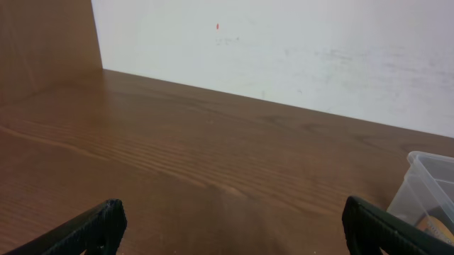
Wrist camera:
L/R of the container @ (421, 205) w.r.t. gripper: Right
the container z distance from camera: 0.237 m
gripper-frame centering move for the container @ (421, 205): Right by 0.200 m, down by 0.105 m
